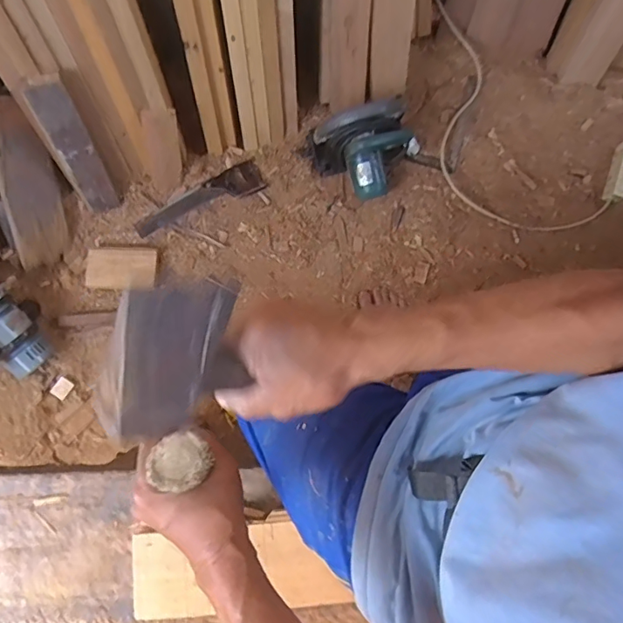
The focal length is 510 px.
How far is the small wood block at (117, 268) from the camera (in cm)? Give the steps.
Endpoints: (85, 267), (157, 268)
Real span: about 17.7 cm
Apparent span = sqrt((157 - 85)^2 + (268 - 267)^2) = 72 px
Distance from the camera = focal length * real span / apparent span = 510 * 17.7 / 72 = 125.4 cm
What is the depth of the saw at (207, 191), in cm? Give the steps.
Endpoints: (135, 225), (261, 173)
Real span: about 35.1 cm
Apparent span = sqrt((261 - 135)^2 + (225 - 173)^2) = 136 px
Distance from the camera = focal length * real span / apparent span = 510 * 35.1 / 136 = 131.6 cm
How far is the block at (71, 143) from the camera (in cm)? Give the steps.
Endpoints: (35, 76), (110, 209)
Real span: about 34.8 cm
Apparent span = sqrt((110 - 35)^2 + (209 - 76)^2) = 153 px
Distance from the camera = focal length * real span / apparent span = 510 * 34.8 / 153 = 116.0 cm
